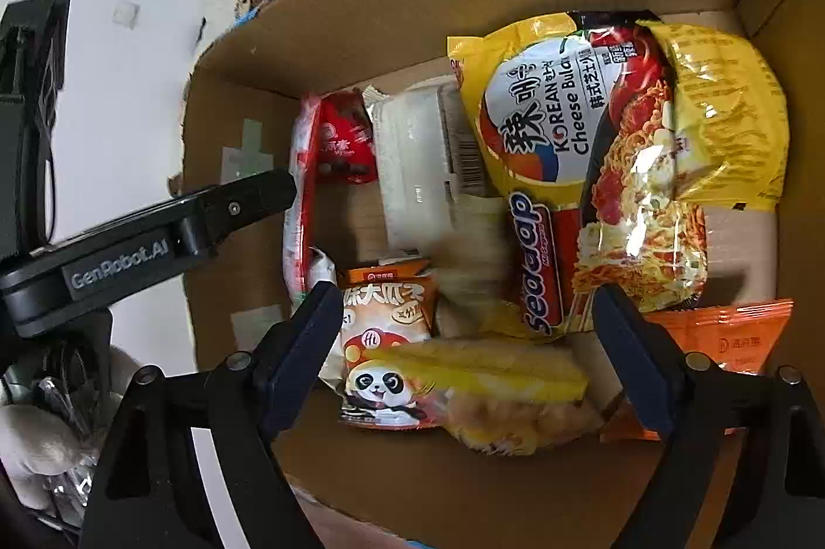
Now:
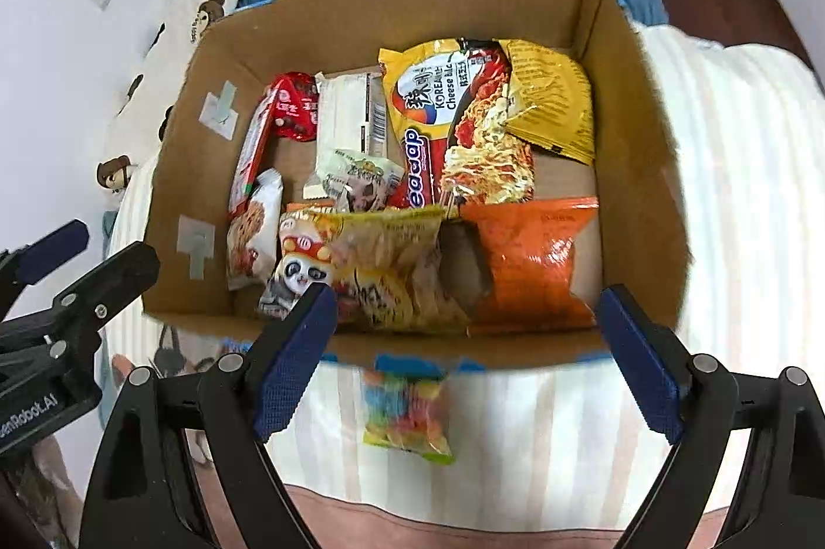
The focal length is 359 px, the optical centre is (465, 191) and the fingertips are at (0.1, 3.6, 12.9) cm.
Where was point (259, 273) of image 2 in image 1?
[330, 382]
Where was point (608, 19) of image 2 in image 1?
out of view
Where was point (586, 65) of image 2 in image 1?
[770, 56]
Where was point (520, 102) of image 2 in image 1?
[700, 150]
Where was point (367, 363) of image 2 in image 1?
out of view
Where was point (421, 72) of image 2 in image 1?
[520, 76]
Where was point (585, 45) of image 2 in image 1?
[766, 19]
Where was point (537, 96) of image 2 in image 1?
[726, 139]
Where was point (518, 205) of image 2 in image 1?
[688, 316]
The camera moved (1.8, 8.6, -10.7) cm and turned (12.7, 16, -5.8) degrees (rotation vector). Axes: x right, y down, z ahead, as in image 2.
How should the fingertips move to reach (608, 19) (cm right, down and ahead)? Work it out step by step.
In image 1: out of view, so can't triangulate
Depth ≈ 22.6 cm
Right of the camera ≈ 10.5 cm
Down from the camera ≈ -12.7 cm
Offset = (right, down, depth) - fingertips = (10.5, -12.7, 22.6) - (0.1, 3.6, 12.9) = (10.4, -16.3, 9.7) cm
Between the fingers? no
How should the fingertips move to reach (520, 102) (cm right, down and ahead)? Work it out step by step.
In image 1: (700, 150)
Lens distortion: large, but it mostly cancels out here
Corrected for the turn = (700, 150) rotated by (-12.7, -16, 5.8) degrees = (576, 247)
Parallax in y = 247 - 102 = 145 px
Pixels from centre = 247 - 191 = 56 px
Depth = (focal length · move down - pixels from centre · move ahead) / parallax = (359 · 8.6 - 56 · (-10.7)) / 145 = (3087.4 - (-599.2)) / 145 = 3686.6 / 145 = 25.4 cm
Right of the camera ≈ 4.0 cm
Down from the camera ≈ -6.5 cm
Offset = (right, down, depth) - fingertips = (4.0, -6.5, 25.4) - (0.1, 3.6, 12.9) = (3.9, -10.1, 12.5) cm
Between the fingers? no
